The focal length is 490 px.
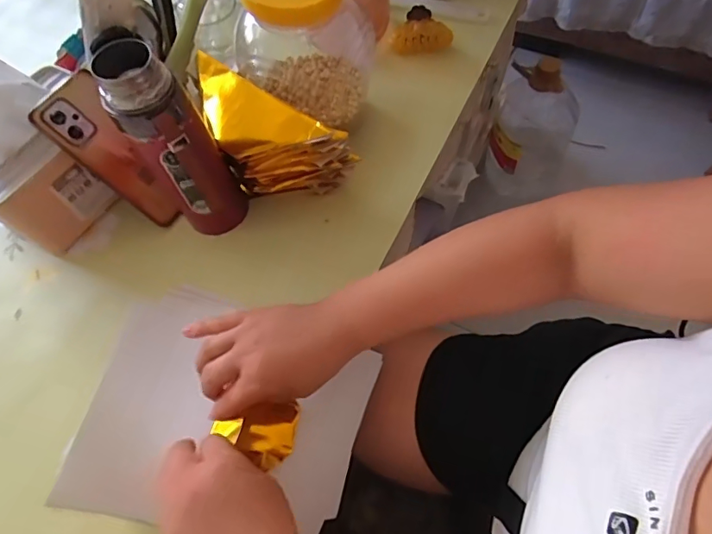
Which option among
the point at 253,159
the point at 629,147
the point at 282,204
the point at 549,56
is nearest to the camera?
the point at 253,159

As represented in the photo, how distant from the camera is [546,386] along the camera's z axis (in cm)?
51.7

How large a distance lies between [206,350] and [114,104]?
0.21 metres

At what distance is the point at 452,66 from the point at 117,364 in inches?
21.10

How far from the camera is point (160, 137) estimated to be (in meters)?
0.41

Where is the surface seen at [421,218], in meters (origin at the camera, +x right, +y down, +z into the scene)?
(0.131, -0.096, 0.944)

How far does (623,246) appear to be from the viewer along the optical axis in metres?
0.31

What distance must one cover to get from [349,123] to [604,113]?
0.89m

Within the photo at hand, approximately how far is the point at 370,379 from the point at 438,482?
146mm

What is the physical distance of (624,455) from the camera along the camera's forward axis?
0.28m

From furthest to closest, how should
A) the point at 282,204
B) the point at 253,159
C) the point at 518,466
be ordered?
1. the point at 282,204
2. the point at 253,159
3. the point at 518,466

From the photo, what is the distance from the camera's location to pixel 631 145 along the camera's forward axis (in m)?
1.16

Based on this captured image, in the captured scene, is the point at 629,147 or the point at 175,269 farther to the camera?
the point at 629,147

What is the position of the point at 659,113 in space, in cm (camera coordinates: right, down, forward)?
(77.6, -39.2, 115.9)

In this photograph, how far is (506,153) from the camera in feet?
3.19

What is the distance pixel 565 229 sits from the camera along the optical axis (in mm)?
345

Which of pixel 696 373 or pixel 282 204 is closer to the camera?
pixel 696 373

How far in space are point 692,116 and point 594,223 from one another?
1.12 meters

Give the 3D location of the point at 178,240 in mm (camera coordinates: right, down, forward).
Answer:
(-197, -32, 568)

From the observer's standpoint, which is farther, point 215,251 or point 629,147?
point 629,147

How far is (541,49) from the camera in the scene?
50.99 inches

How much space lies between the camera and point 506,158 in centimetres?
98.6

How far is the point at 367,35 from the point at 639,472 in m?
0.48
